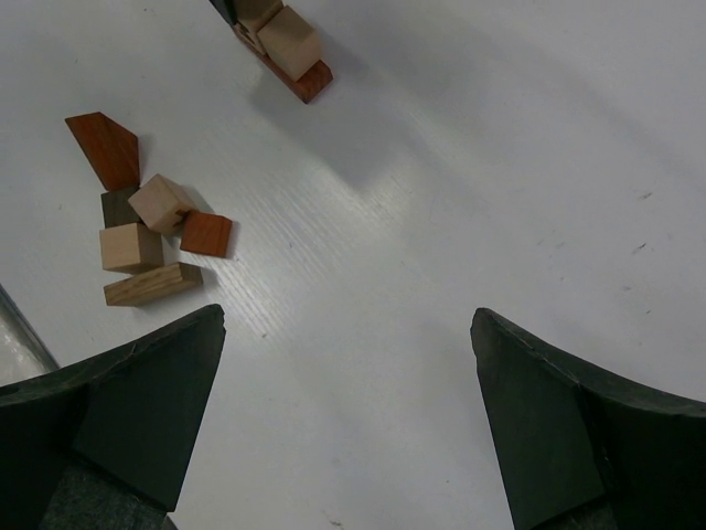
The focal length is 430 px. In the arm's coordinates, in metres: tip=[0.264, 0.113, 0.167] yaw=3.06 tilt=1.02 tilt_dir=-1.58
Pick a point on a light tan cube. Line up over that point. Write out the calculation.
Light tan cube: pixel (130, 248)
Where the gripper would land: (383, 319)
Offset right in the image ≈ -0.175 m
Offset up in the image ≈ 0.048 m
Image right, in the arm's axes = (cos(yaw), sin(yaw)) = (cos(3.06), sin(3.06)) = (-0.997, 0.082)
Image up, in the arm's axes = (-sin(yaw), cos(yaw)) = (-0.082, -0.997)
Move = offset right · image right + offset up · image up = -0.175 · (-0.997, 0.082) + 0.048 · (-0.082, -0.997) = (0.171, -0.062) m
Goal = tip + move = (0.264, 0.113) + (0.171, -0.062) = (0.435, 0.051) m
Length of the move = √(0.171² + (-0.062)²) = 0.182 m
Lined up already (within 0.02 m)? 0.182 ≥ 0.02, so no
